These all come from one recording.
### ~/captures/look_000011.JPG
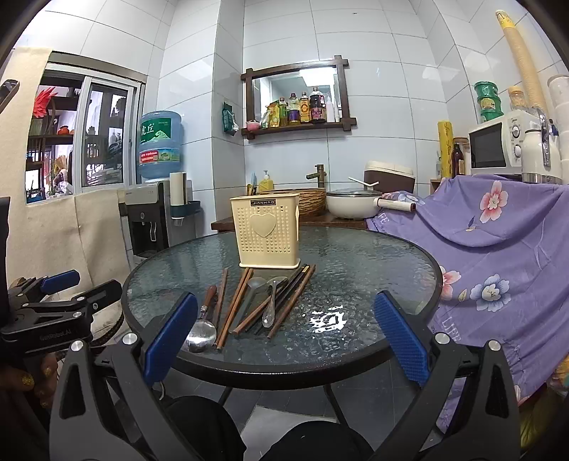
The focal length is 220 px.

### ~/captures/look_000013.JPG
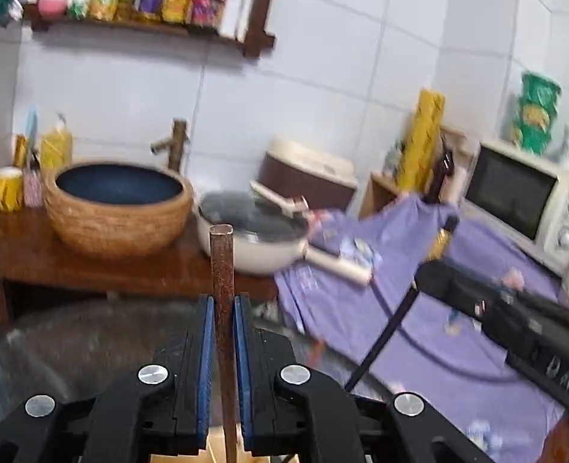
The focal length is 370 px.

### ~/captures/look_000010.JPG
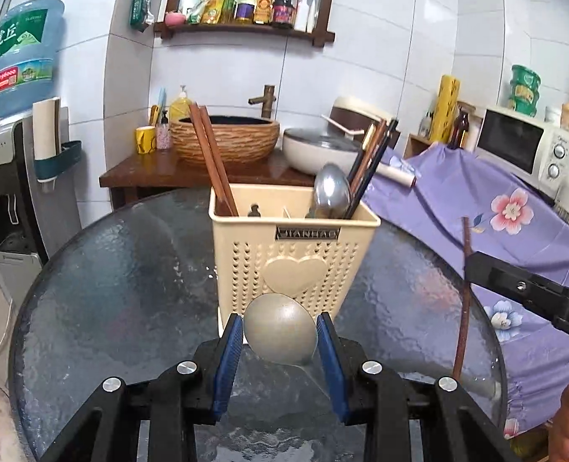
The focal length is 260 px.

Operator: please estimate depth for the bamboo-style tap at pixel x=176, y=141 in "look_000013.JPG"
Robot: about 998 mm
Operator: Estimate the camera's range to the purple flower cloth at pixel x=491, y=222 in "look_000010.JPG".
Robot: about 621 mm
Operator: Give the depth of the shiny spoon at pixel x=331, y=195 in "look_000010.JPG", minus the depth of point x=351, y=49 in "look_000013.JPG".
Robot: -905 mm
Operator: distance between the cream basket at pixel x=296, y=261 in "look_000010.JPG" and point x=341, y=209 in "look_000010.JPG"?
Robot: about 70 mm
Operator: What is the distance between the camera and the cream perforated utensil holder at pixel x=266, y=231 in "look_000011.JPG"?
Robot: about 453 mm
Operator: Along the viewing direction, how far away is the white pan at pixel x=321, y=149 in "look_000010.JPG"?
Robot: about 736 mm
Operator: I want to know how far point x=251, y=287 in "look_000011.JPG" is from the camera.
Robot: about 370 mm
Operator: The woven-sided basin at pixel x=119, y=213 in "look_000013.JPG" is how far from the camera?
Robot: about 702 mm
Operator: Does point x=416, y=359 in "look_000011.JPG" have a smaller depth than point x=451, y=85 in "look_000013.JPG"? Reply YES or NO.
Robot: YES
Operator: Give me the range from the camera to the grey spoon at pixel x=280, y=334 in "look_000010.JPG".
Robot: about 121 mm
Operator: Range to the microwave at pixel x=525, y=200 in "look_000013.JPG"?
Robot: about 856 mm
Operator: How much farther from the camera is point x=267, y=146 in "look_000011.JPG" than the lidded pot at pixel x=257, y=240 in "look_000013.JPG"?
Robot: 625 mm
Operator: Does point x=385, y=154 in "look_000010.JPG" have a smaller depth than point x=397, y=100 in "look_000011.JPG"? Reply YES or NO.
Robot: YES
